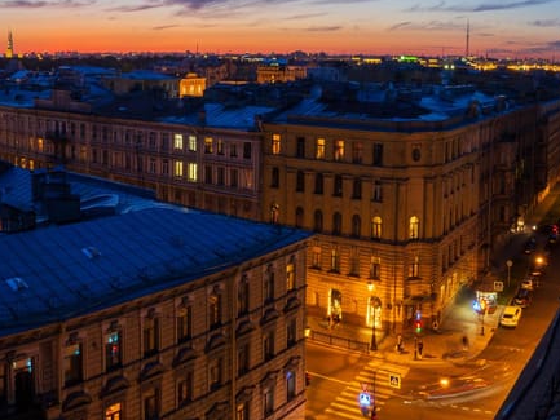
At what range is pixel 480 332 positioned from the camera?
58.3 meters

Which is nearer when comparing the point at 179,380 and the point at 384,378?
the point at 179,380

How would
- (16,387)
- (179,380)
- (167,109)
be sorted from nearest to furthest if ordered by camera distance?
(16,387) < (179,380) < (167,109)

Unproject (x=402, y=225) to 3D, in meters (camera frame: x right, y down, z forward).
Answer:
(8.63, 1.09, 59.27)

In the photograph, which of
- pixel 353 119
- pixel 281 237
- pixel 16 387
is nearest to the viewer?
pixel 16 387

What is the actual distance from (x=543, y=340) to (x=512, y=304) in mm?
39539

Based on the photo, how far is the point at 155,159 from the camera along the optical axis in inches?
3084

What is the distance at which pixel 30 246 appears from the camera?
30.5 metres

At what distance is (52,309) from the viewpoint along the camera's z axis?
27234mm

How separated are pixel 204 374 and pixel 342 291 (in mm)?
29337

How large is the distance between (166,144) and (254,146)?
12.3 metres

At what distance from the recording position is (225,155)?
233ft

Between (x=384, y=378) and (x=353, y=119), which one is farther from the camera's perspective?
(x=353, y=119)

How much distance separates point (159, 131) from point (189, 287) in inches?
1850

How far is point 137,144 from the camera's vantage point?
263ft

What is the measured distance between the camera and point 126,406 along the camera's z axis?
30.1 m

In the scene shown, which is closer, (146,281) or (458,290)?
(146,281)

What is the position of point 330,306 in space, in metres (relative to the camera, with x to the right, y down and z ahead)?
(3.72, 7.16, 62.46)

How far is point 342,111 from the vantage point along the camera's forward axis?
64.2 m

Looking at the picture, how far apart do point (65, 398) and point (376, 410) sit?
2180 centimetres

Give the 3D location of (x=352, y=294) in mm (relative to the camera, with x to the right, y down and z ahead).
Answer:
(5253, 6097, 61307)

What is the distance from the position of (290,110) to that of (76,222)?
117 feet

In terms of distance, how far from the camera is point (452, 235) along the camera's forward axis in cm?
6392
